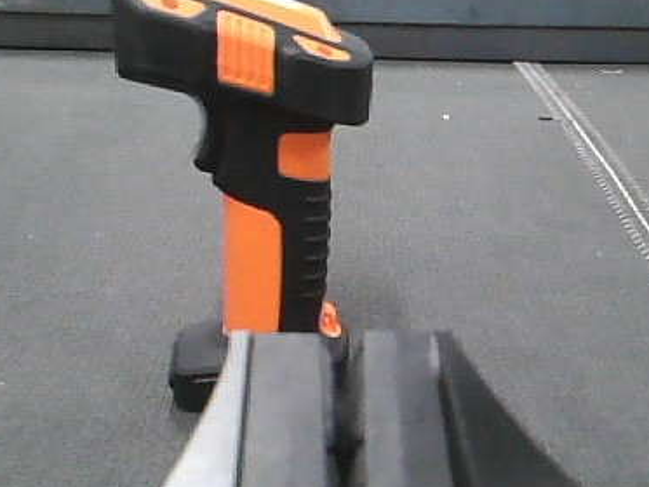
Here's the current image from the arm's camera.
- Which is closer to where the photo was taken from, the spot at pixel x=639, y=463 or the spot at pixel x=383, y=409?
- the spot at pixel x=383, y=409
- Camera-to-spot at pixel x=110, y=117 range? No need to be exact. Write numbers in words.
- seven hundred forty-four millimetres
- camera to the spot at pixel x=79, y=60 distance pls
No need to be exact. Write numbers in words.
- nine hundred twenty millimetres
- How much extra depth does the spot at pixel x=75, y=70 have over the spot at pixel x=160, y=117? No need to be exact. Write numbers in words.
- one hundred thirty-eight millimetres
